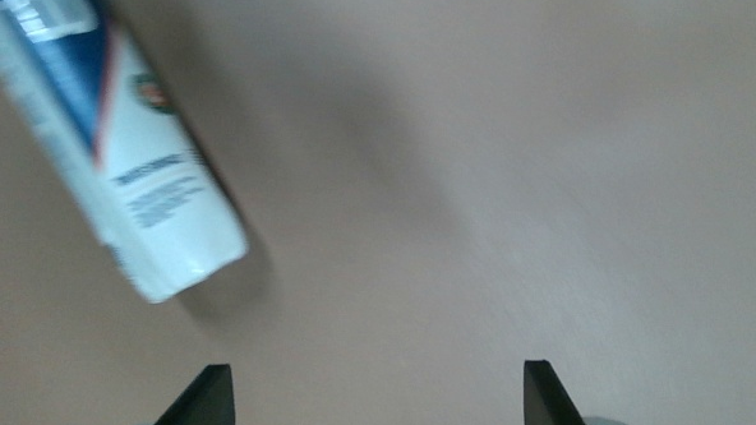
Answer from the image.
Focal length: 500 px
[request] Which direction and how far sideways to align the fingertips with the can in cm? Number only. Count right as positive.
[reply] -17.2
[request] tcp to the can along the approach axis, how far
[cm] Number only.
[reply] 12.4
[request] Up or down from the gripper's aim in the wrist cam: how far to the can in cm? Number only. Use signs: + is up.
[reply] +10.6
